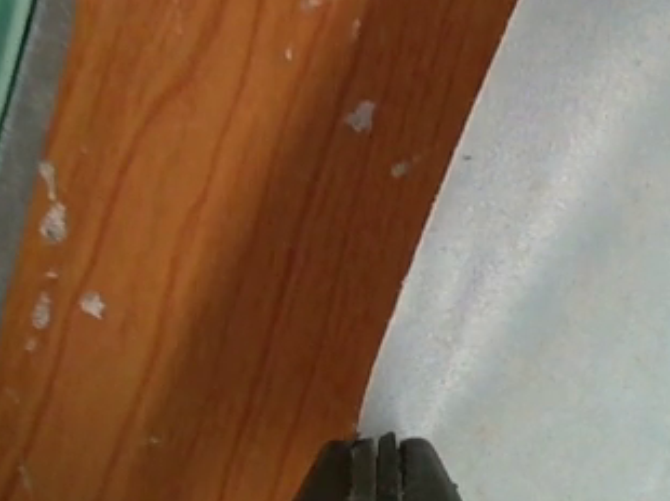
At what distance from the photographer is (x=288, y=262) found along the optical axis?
155mm

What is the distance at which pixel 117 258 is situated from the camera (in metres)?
0.155

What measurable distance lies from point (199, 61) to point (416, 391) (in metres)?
0.082

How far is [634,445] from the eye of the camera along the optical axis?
0.143 meters

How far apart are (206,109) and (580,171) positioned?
0.231 feet

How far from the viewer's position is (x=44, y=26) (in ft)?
0.474

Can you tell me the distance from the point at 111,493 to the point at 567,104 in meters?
0.101

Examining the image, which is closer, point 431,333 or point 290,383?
point 431,333

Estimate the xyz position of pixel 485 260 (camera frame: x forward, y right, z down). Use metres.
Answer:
(0.118, 0.021, 0.001)

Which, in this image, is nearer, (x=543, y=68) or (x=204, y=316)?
(x=543, y=68)

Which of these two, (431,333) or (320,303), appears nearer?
(431,333)

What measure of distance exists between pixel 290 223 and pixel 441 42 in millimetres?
45

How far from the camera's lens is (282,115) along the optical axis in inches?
6.22

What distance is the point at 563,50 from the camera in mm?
125

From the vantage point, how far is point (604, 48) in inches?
4.97

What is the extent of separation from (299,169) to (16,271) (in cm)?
5.4

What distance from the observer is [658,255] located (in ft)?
0.471

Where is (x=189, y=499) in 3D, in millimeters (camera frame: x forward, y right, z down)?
(150, -25, 43)

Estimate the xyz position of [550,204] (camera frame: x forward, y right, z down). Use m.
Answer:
(0.124, 0.032, -0.007)

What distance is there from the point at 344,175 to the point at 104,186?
4.4 cm

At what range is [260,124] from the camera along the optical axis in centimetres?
15.8
